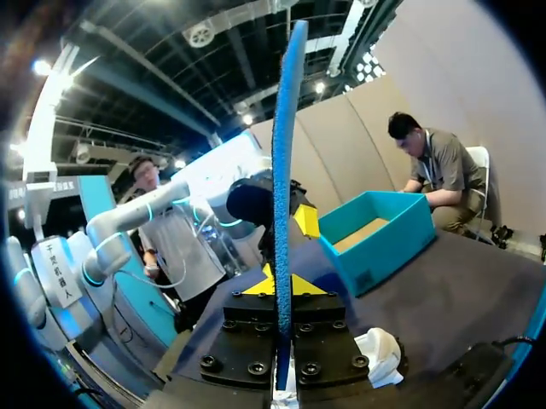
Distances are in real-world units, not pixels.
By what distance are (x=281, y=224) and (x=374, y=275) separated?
415mm

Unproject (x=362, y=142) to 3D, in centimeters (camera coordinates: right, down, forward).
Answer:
(104.0, -90.6, 215.8)

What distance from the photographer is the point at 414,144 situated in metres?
0.808

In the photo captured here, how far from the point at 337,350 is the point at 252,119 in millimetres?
6098

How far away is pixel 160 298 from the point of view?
2011mm

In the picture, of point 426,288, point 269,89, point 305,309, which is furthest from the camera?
point 269,89

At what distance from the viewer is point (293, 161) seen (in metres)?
2.075

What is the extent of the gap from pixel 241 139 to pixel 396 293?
1926mm

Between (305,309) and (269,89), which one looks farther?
(269,89)

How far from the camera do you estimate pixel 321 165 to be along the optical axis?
2.197 meters

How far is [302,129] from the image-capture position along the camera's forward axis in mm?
2120

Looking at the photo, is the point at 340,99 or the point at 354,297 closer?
the point at 354,297

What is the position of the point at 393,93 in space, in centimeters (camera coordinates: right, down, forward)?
(154.8, -166.2, 181.7)

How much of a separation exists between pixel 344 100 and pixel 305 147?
36.71 inches

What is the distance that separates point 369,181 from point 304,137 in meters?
1.041

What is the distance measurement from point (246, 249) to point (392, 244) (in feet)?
6.924

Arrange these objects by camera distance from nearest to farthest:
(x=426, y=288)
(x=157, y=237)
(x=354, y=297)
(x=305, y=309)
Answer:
(x=305, y=309) → (x=426, y=288) → (x=354, y=297) → (x=157, y=237)

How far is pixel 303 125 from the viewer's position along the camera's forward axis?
2118 millimetres

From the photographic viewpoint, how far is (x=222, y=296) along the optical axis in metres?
0.795

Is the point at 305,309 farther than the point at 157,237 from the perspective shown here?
No

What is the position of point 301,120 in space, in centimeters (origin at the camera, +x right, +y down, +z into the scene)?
(21.0, -114.7, 211.0)

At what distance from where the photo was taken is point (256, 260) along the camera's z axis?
2319 millimetres

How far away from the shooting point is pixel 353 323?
0.320m
